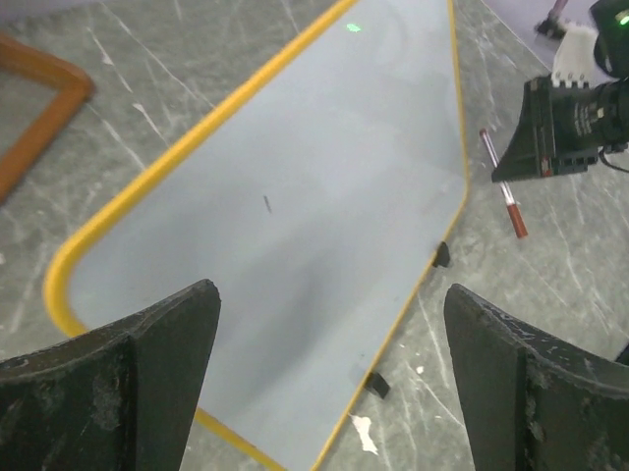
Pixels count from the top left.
The depth offset of point (38, 109) relative to point (527, 414) is 382 mm.
The camera depth at point (14, 350) is 360 mm.
In this image, the depth of point (559, 419) is roughly 64 mm.
The distance from the camera to point (155, 299) is 186 mm.
